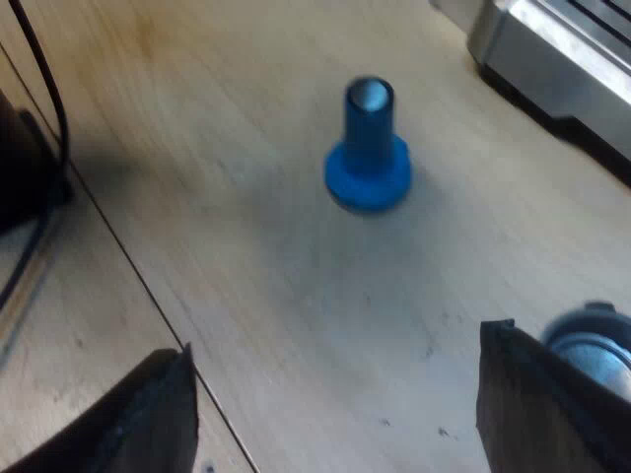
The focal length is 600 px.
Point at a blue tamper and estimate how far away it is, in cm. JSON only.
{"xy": [367, 167], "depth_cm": 32.0}
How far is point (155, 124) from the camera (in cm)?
37.7
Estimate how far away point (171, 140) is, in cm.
37.1
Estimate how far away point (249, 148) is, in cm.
36.6
